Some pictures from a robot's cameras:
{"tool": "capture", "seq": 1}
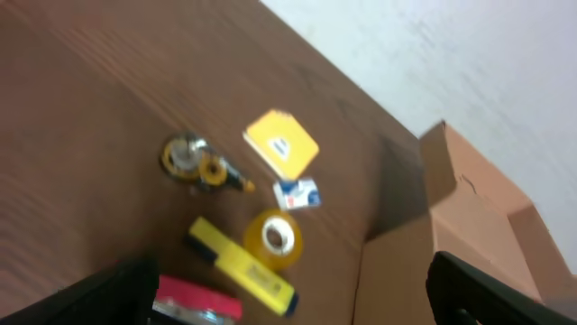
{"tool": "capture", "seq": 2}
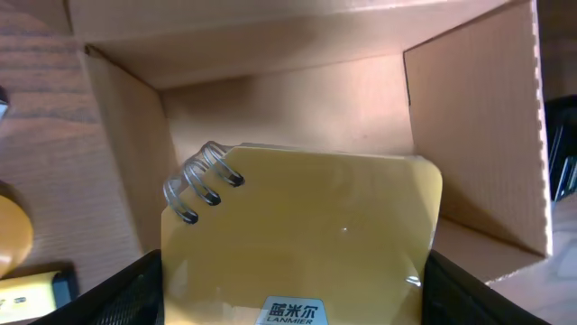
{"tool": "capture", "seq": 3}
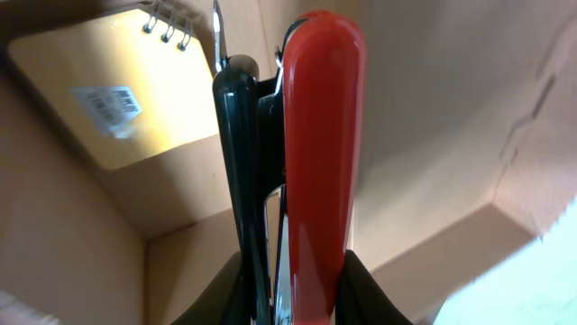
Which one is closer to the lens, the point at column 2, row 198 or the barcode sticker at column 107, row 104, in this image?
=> point at column 2, row 198
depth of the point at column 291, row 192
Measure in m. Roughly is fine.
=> 0.07
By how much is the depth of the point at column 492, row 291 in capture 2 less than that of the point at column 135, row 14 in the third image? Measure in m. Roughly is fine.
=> 0.07
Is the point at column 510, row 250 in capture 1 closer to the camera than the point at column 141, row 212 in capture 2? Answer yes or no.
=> no
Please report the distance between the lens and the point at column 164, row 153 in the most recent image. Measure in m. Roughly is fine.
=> 0.20
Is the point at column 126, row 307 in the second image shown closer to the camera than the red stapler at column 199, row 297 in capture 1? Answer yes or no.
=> yes
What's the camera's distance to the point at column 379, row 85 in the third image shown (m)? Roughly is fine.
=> 0.11
